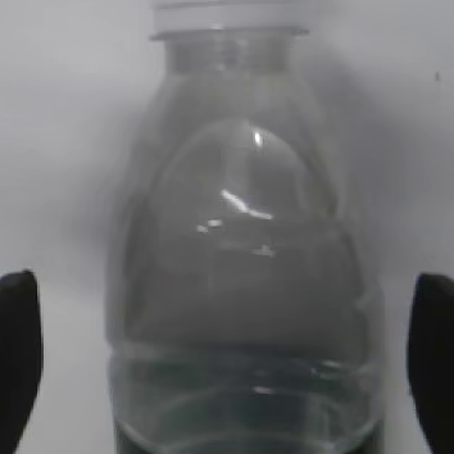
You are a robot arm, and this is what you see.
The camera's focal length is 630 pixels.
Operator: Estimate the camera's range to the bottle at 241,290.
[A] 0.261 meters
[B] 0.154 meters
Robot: [B]
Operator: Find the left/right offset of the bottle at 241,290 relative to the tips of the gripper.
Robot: Right: 0.006 meters
